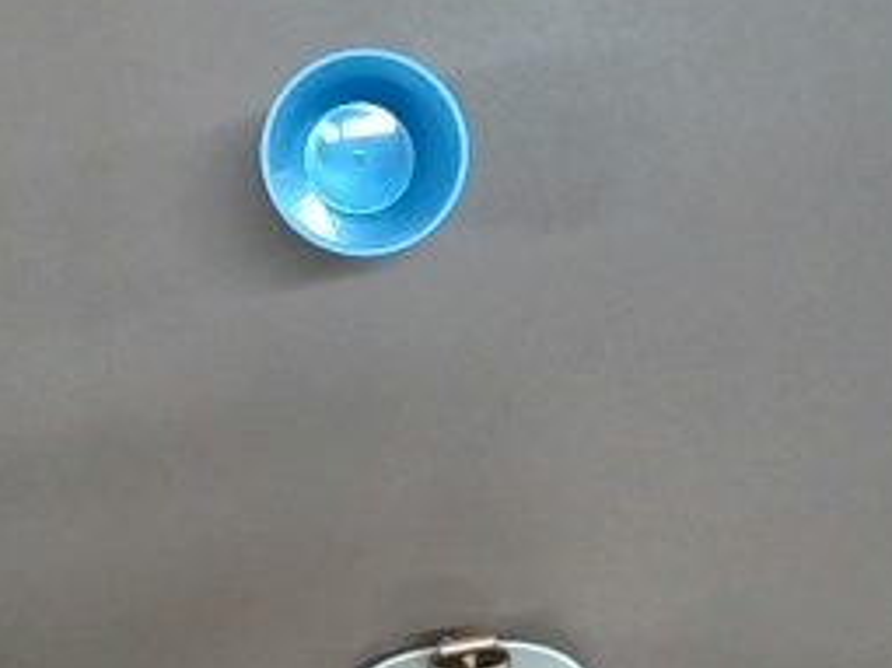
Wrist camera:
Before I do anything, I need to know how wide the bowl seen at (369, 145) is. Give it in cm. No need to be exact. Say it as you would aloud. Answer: nine centimetres
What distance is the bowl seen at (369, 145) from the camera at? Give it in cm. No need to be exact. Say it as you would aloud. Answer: sixty-one centimetres
